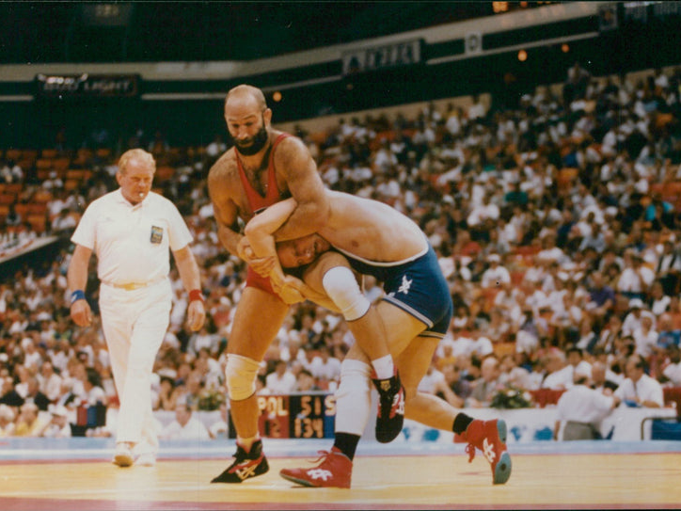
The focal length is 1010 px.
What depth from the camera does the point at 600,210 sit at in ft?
34.5

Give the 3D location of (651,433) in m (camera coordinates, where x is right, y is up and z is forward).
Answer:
(2.30, -1.31, 7.42)

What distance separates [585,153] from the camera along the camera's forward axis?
11.4 metres

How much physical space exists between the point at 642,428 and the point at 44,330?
522cm

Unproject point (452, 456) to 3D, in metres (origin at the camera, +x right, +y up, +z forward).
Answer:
(0.67, -1.20, 5.99)

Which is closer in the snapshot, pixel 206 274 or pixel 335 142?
pixel 206 274

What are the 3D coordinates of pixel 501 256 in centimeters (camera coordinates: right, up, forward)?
(165, -1, 1027)

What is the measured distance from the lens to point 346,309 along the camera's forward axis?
348cm

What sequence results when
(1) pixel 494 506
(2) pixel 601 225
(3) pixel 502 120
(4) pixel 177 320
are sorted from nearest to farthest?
(1) pixel 494 506, (4) pixel 177 320, (2) pixel 601 225, (3) pixel 502 120

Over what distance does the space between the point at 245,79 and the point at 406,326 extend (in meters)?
2.66

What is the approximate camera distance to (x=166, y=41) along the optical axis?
7.56 meters

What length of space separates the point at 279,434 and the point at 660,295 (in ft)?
12.5

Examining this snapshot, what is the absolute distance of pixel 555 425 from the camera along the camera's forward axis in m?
7.49

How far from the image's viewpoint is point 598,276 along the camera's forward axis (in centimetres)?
940

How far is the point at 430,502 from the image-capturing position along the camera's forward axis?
3.37 metres

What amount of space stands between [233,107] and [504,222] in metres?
7.60

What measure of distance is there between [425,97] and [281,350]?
725cm

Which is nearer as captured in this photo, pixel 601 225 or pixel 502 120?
pixel 601 225

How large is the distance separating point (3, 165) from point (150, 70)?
5.30 metres

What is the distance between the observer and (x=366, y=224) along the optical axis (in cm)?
371

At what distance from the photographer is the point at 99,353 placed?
8.35m

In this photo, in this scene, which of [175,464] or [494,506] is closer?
[494,506]

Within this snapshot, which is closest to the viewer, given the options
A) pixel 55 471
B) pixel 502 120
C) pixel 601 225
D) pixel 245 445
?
pixel 245 445
